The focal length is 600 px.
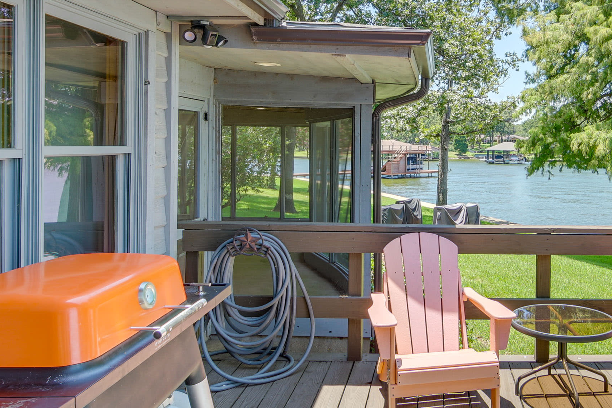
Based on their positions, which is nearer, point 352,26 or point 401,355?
point 401,355

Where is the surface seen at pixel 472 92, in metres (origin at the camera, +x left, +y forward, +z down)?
(-4.28, 14.74, -2.85)

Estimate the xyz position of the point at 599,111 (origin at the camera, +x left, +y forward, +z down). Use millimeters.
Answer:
(-4398, 8208, -1349)

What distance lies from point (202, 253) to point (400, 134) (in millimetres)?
15244

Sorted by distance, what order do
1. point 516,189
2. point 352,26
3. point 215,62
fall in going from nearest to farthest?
point 352,26 < point 215,62 < point 516,189

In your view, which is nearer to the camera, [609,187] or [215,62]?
[215,62]

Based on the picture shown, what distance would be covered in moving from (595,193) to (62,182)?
3241cm

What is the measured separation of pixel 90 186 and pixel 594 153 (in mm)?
6800

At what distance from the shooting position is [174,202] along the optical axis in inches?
153

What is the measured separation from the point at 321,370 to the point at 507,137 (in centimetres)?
1573

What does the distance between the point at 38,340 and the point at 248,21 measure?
7.78 feet

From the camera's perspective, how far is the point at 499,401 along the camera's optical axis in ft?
9.41

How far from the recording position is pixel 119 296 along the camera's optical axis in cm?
167

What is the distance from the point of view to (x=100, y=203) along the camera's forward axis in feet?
10.2

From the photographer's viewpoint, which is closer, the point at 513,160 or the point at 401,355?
the point at 401,355

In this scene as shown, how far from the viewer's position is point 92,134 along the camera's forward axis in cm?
297

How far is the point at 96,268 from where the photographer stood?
1846 millimetres

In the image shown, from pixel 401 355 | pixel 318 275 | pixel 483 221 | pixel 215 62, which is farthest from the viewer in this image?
pixel 483 221

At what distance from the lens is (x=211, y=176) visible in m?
5.76

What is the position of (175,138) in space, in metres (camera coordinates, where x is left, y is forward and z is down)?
(0.72, 3.79, -0.41)

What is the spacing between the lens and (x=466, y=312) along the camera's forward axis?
11.1 ft

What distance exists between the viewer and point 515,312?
3.17 metres

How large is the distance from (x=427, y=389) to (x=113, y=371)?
1539 mm
